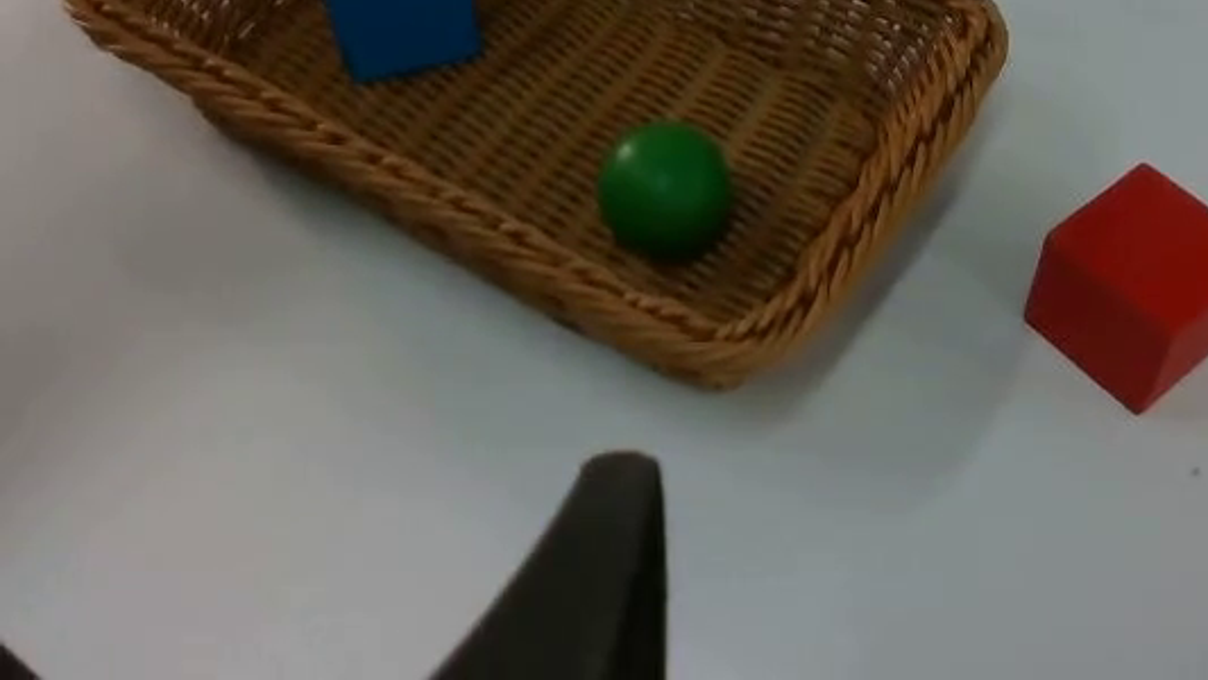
If the green ball and the red cube at pixel 1145,277 swapped places, on which side of the green ball would the red cube at pixel 1145,277 then be in the image, left or right? -> Left
From the camera's angle, does the red cube at pixel 1145,277 head right if it's pushed away from the green ball? -> Yes
